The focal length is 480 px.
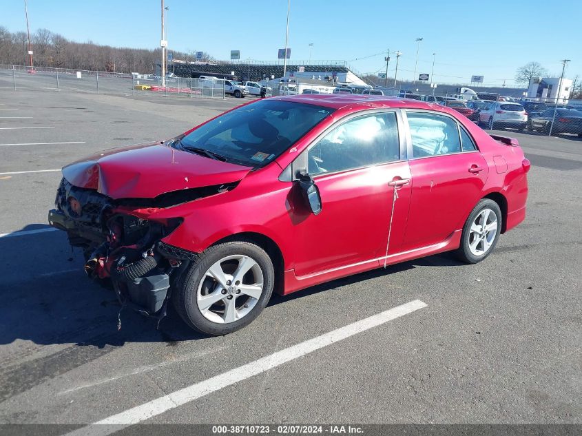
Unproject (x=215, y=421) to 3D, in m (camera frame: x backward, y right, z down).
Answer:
(-2.67, -0.42, 1.13)

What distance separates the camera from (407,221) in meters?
4.29

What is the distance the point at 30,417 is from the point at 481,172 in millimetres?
4303

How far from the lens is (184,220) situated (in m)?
3.13

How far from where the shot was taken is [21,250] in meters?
4.85

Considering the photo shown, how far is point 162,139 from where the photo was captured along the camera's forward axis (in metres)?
13.5

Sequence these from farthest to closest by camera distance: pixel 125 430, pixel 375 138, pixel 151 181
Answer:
pixel 375 138 → pixel 151 181 → pixel 125 430

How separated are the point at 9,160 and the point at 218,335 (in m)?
7.59

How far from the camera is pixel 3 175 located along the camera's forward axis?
309 inches

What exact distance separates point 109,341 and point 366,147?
2535 mm

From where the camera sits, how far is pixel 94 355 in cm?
321

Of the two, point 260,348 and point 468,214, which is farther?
point 468,214

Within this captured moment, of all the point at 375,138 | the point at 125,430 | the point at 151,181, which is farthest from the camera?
the point at 375,138

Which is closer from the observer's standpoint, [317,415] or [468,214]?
[317,415]

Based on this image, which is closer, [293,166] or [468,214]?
[293,166]

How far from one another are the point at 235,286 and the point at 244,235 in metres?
0.37

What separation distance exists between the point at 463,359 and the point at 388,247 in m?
1.19

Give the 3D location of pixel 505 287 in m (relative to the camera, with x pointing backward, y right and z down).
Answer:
(-4.72, 2.12, 0.69)

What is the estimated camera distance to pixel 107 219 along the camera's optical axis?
342 cm

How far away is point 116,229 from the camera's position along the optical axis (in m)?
3.37

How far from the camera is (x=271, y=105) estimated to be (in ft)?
15.1

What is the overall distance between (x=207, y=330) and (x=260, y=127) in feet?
6.10

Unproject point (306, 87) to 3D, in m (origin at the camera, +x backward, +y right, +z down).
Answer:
(-51.97, 1.72, -14.22)
